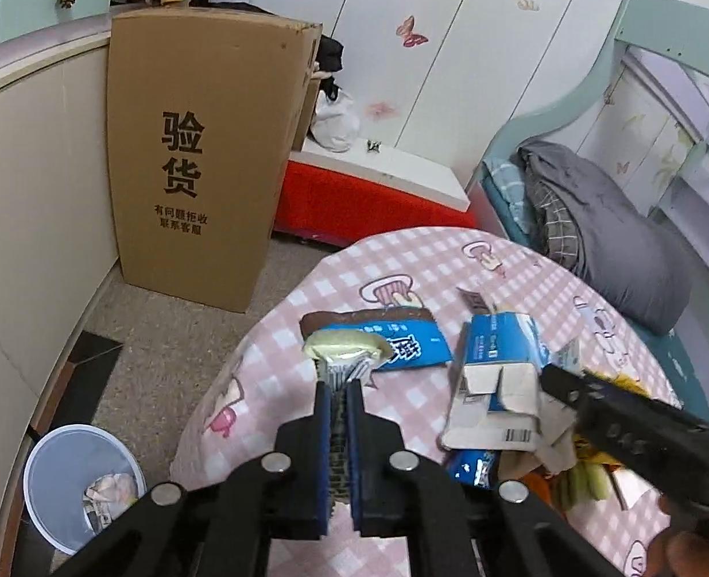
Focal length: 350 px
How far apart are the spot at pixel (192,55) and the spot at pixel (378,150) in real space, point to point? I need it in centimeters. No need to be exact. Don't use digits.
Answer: Eighty-nine centimetres.
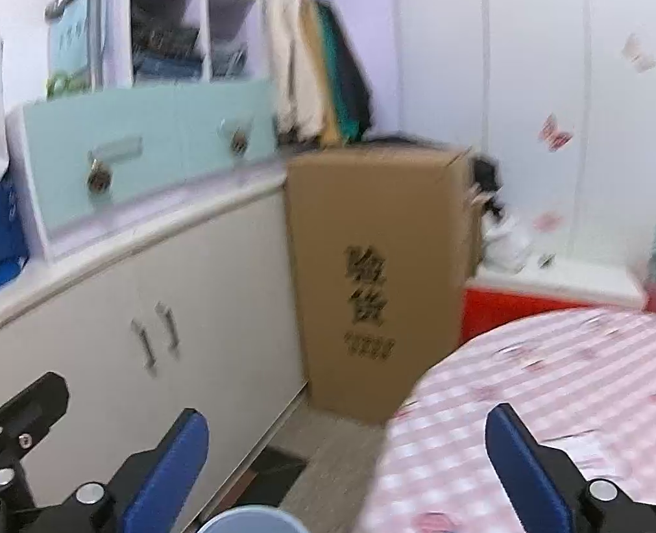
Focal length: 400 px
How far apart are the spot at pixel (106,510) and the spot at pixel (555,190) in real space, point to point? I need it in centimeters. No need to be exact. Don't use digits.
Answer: One hundred sixty-five centimetres.
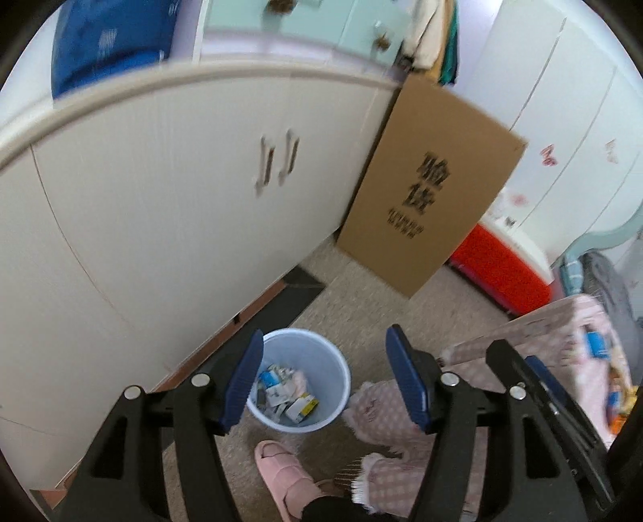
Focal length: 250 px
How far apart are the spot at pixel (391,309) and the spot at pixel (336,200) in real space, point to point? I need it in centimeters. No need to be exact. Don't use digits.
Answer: Fifty-two centimetres.
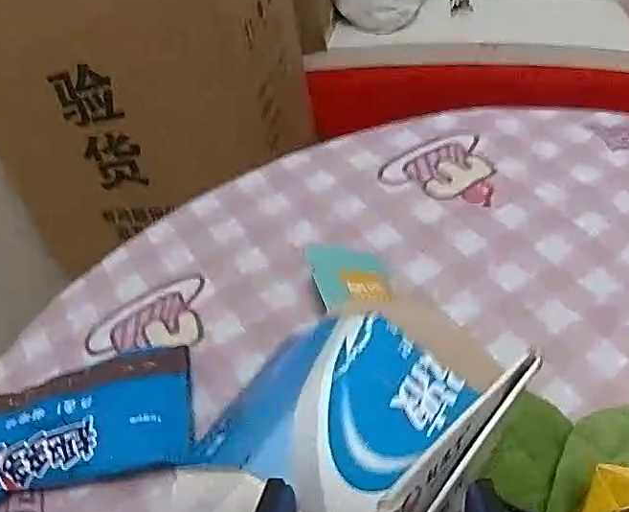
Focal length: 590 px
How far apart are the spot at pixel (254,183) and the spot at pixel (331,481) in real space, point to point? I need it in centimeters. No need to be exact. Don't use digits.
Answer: Eighteen centimetres.
